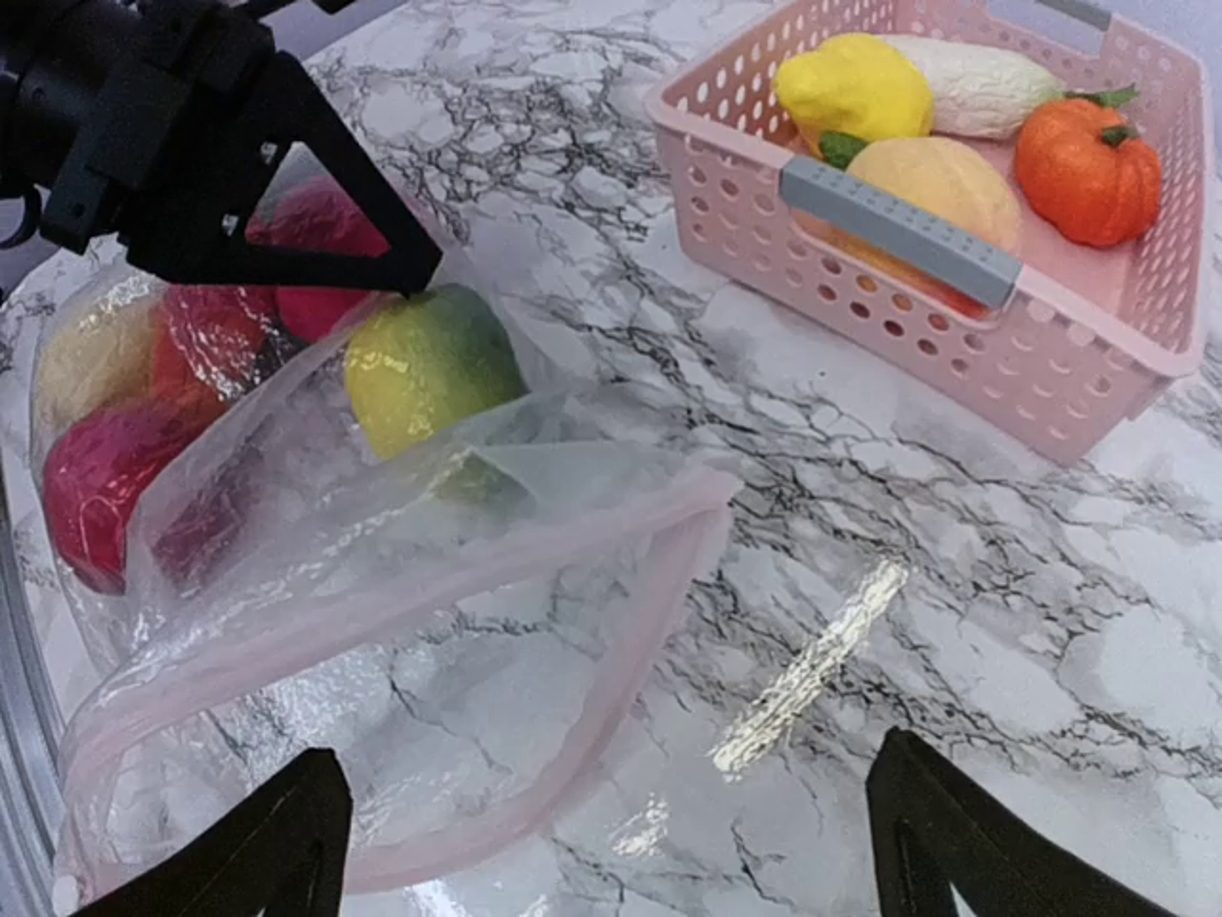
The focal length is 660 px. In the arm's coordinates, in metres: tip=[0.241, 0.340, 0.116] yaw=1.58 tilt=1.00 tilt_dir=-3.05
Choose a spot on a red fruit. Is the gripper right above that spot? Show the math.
Red fruit: at (104, 463)
Spot straight below the gripper: (649, 793)
Offset right in the image: about -0.188 m
Offset up in the image: about 0.094 m
Image right, in the arm's axes = (cos(yaw), sin(yaw)) = (cos(1.58), sin(1.58)) = (-0.009, 1.000)
Image up, in the arm's axes = (-sin(yaw), cos(yaw)) = (-1.000, -0.009)
Move = offset right * image right + offset up * image up = -0.188 * (-0.009, 1.000) + 0.094 * (-1.000, -0.009) = (-0.092, -0.189) m
Target = tip + move = (0.241, 0.340) + (-0.092, -0.189) = (0.149, 0.151) m
Distance to move = sqrt((-0.092)^2 + (-0.189)^2) = 0.210 m
Lined up (within 0.02 m)? 0.210 >= 0.02, so no
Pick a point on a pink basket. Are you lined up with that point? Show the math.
Pink basket: at (1089, 335)
Spot straight below the gripper: (649, 793)
Offset right in the image: about 0.141 m
Offset up in the image: about 0.105 m
Image right, in the arm's axes = (cos(yaw), sin(yaw)) = (cos(1.58), sin(1.58)) = (-0.009, 1.000)
Image up, in the arm's axes = (-sin(yaw), cos(yaw)) = (-1.000, -0.009)
Move = offset right * image right + offset up * image up = 0.141 * (-0.009, 1.000) + 0.105 * (-1.000, -0.009) = (-0.106, 0.140) m
Target = tip + move = (0.241, 0.340) + (-0.106, 0.140) = (0.135, 0.480) m
Distance to move = sqrt((-0.106)^2 + 0.140^2) = 0.176 m
Lined up (within 0.02 m)? 0.176 >= 0.02, so no
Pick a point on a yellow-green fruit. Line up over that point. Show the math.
Yellow-green fruit: at (430, 363)
Spot straight below the gripper: (649, 793)
Offset right in the image: about -0.056 m
Offset up in the image: about 0.116 m
Image right, in the arm's axes = (cos(yaw), sin(yaw)) = (cos(1.58), sin(1.58)) = (-0.009, 1.000)
Image up, in the arm's axes = (-sin(yaw), cos(yaw)) = (-1.000, -0.009)
Move = offset right * image right + offset up * image up = -0.056 * (-0.009, 1.000) + 0.116 * (-1.000, -0.009) = (-0.115, -0.057) m
Target = tip + move = (0.241, 0.340) + (-0.115, -0.057) = (0.126, 0.283) m
Distance to move = sqrt((-0.115)^2 + (-0.057)^2) = 0.128 m
Lined up before the move (within 0.02 m)? 0.128 >= 0.02, so no
